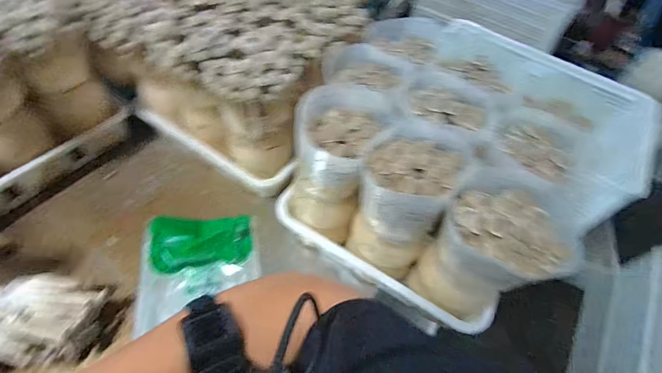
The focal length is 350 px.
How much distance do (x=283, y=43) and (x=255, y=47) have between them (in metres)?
0.056

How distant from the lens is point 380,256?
60.9 centimetres

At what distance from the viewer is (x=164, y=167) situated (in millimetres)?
860

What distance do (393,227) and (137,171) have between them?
660 mm

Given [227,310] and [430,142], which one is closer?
[227,310]

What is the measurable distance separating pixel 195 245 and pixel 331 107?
1.271ft

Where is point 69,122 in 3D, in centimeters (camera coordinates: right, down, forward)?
(-58.8, -14.3, 77.6)

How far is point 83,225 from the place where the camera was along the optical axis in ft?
2.429

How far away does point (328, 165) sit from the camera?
516 mm

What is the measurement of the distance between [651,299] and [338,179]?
1.342 meters

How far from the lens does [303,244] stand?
2.472 feet

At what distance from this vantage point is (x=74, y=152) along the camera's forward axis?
80.9cm

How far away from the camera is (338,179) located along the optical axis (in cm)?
53.4

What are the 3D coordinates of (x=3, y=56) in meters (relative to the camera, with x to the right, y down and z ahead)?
(-0.559, -0.221, 0.589)

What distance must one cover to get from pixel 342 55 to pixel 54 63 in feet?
1.896

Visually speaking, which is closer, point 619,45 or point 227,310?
point 227,310

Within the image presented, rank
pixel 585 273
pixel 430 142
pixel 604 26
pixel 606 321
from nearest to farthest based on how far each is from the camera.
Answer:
pixel 430 142
pixel 606 321
pixel 585 273
pixel 604 26

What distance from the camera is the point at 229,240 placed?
28.43 inches

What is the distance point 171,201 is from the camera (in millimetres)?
787

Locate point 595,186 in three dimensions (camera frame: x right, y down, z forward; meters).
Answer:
(0.639, -0.001, 0.835)

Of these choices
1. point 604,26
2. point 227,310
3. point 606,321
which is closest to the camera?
point 227,310

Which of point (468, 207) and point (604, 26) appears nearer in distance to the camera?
point (468, 207)

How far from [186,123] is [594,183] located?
3.191ft
